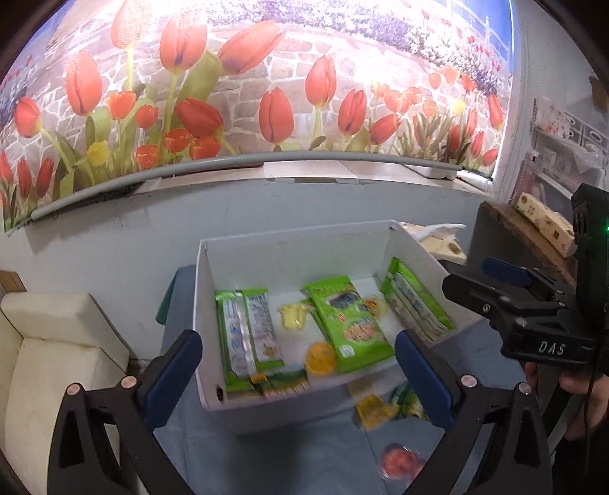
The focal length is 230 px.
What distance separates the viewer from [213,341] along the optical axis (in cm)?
24.0

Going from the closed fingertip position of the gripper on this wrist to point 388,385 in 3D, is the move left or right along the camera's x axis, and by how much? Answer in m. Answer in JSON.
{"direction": "right", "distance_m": 0.095}

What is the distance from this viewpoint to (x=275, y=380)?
250 millimetres

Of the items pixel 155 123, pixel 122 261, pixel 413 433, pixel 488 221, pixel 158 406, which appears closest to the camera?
pixel 158 406

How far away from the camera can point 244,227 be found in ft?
1.589

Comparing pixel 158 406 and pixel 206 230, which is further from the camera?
pixel 206 230

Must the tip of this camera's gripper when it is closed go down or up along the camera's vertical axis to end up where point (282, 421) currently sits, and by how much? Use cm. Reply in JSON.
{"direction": "down", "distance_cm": 12.5}

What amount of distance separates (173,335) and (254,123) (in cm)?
36.4

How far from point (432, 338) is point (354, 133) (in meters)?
0.388

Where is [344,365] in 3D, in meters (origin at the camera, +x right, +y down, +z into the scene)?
(0.052, 0.121, 0.256)

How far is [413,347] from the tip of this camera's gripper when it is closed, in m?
0.064

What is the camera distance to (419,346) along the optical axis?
88 mm

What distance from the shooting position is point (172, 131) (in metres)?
0.303

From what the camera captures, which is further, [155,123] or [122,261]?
[122,261]

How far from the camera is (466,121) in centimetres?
42.7

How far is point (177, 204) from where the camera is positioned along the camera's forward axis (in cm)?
41.9

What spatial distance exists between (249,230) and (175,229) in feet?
0.542

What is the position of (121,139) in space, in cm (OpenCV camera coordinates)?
(-30.8, -21.2, 27.2)

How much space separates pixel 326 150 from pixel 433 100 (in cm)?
30.0

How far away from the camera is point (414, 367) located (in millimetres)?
85

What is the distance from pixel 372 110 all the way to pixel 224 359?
495 mm

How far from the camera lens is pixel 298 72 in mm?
296

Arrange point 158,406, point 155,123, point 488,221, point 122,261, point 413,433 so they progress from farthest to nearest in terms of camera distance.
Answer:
point 488,221 → point 122,261 → point 155,123 → point 413,433 → point 158,406

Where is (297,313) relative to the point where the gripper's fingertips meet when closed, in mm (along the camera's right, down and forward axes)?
(-4, 36, 194)

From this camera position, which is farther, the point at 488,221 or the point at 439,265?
the point at 488,221

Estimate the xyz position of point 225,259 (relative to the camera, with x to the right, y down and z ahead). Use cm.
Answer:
(-10.1, -0.5, 30.3)

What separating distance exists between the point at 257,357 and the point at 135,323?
0.588 m
